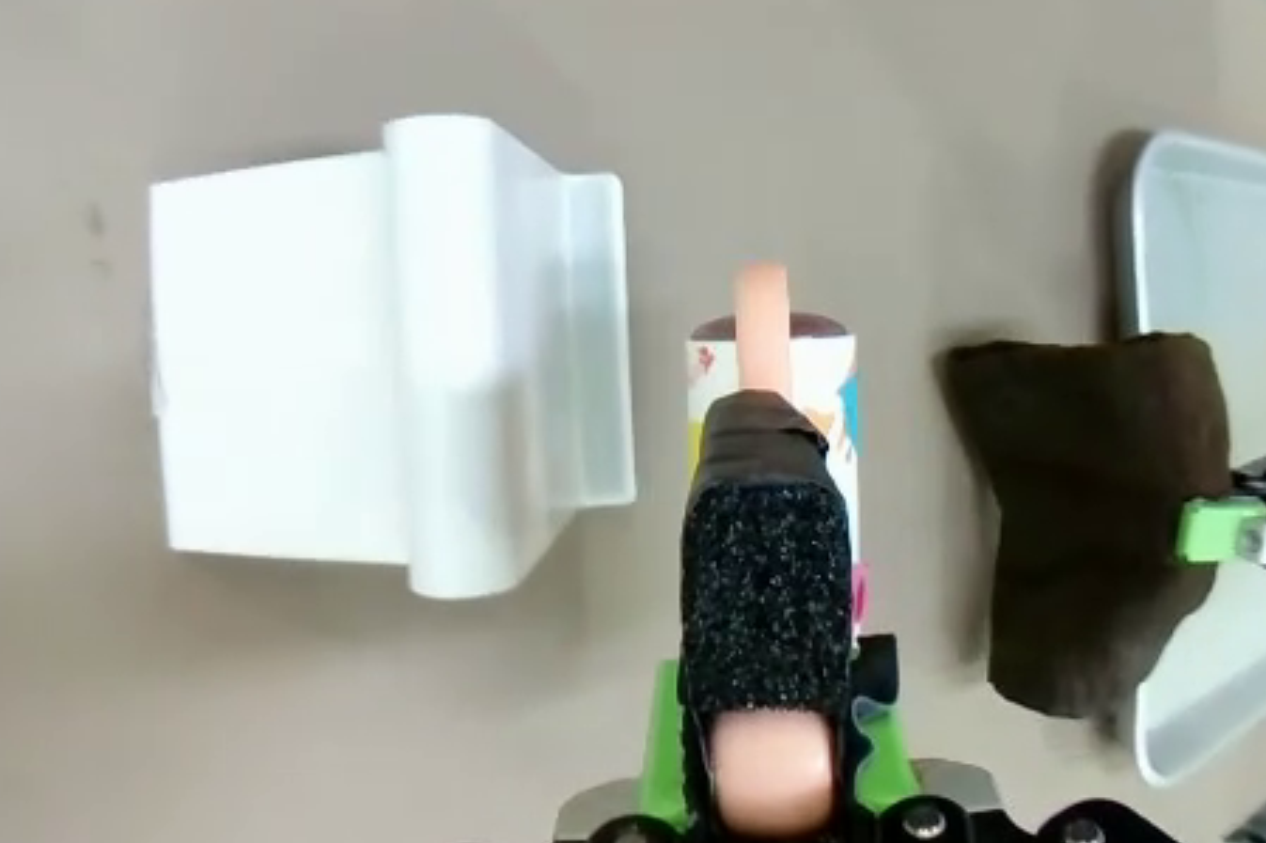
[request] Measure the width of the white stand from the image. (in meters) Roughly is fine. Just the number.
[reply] 0.10
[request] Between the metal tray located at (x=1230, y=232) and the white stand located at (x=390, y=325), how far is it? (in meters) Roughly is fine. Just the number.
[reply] 0.50
